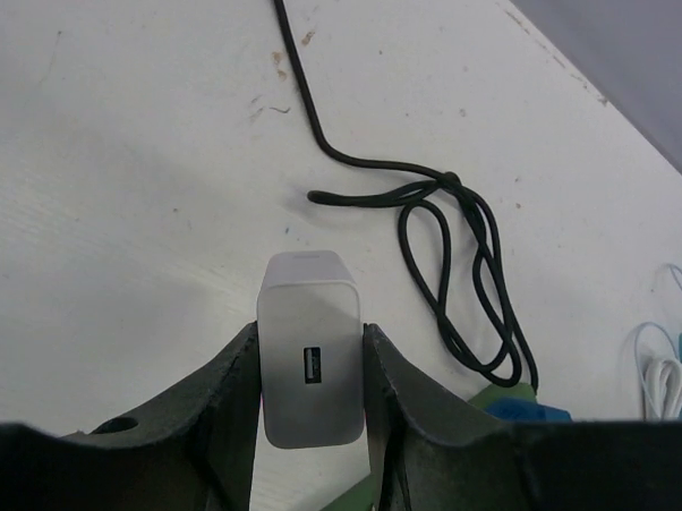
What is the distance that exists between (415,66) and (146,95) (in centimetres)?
23.1

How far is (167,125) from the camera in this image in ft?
0.942

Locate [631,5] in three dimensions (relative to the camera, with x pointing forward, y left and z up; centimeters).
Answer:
(46.1, -30.6, 26.4)

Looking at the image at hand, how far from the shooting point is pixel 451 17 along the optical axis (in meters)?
0.421

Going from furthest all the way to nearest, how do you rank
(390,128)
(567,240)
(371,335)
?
(567,240) → (390,128) → (371,335)

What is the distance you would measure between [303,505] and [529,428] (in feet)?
1.040

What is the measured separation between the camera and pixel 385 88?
375 mm

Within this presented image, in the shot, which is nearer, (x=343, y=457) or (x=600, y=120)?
(x=343, y=457)

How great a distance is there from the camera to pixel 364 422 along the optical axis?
137mm

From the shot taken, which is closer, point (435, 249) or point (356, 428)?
point (356, 428)

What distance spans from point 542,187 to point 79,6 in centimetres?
42.4

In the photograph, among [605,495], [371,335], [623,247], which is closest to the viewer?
[605,495]

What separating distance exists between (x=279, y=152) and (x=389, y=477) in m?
0.271

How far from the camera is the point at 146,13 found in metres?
0.288

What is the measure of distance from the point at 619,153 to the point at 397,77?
330 mm

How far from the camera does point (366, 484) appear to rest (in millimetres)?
314

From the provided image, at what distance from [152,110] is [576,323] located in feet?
1.452

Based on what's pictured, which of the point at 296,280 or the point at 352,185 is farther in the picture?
the point at 352,185

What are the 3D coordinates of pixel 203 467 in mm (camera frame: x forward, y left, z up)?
(72, 23, -35)

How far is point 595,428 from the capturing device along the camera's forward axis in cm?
3.4

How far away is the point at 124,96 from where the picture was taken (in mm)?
276

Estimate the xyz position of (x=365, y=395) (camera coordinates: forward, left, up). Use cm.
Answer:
(13.1, -0.7, -4.2)

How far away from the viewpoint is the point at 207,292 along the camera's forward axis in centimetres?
28.9
